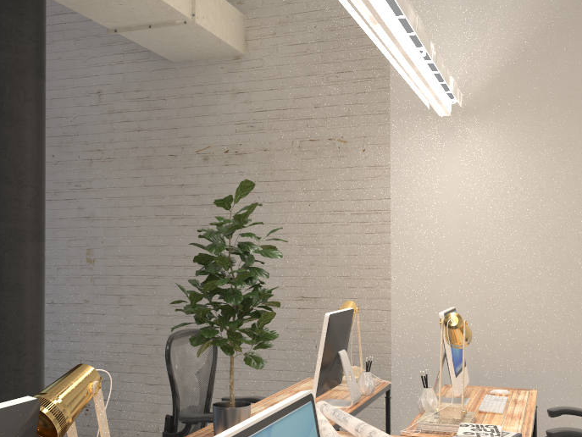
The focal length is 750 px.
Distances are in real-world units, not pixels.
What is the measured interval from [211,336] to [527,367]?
8.80 ft

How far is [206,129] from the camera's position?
5664mm

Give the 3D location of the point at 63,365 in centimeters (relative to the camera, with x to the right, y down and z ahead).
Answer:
(-183, 118, 598)

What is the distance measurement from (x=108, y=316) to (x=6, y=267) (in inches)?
55.7

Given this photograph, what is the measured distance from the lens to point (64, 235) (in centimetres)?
604

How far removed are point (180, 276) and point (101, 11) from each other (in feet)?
6.67

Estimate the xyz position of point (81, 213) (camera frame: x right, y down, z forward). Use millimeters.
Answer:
(-1673, -36, 5994)

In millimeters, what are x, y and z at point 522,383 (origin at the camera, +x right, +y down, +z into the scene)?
(1492, 1063, 4824)

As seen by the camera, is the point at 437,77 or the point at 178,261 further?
the point at 178,261

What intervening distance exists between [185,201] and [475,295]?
2.24m

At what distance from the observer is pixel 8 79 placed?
4634mm

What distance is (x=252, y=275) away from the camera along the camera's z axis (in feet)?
10.1

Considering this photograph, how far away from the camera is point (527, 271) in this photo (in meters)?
4.85

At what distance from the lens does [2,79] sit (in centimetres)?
462

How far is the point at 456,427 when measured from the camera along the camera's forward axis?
10.5ft

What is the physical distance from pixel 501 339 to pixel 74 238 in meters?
3.36

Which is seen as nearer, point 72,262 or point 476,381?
point 476,381

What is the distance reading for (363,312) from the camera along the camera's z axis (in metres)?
5.19

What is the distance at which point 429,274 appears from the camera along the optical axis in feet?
16.6

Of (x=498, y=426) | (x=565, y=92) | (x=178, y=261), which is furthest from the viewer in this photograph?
(x=178, y=261)

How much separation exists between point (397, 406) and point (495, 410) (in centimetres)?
152

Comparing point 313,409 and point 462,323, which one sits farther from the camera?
point 462,323

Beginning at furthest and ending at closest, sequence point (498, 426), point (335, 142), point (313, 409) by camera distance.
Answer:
point (335, 142), point (498, 426), point (313, 409)
